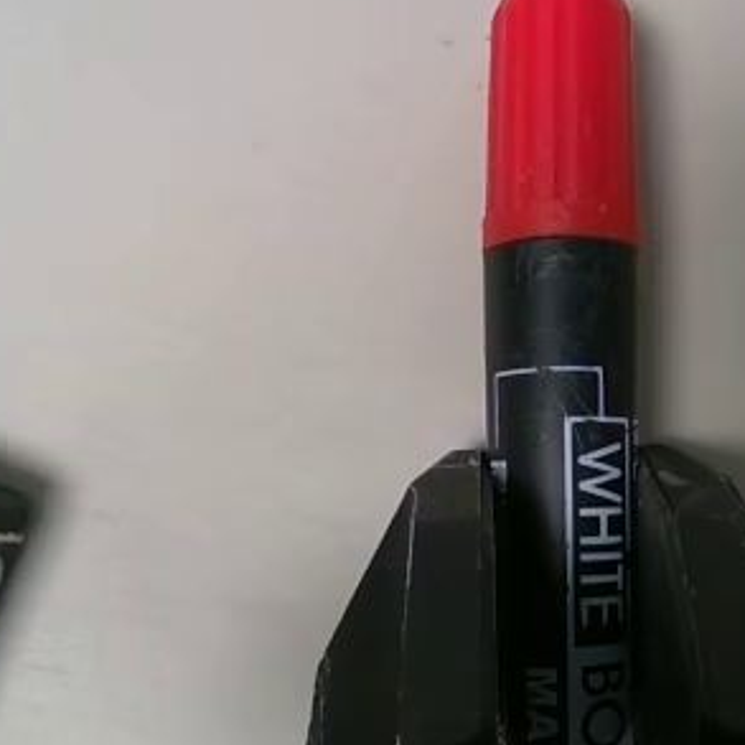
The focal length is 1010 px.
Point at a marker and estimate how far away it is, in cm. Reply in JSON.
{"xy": [560, 197], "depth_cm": 11.0}
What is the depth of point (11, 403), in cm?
12.7
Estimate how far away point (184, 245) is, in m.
0.126
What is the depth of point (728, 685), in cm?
8.0
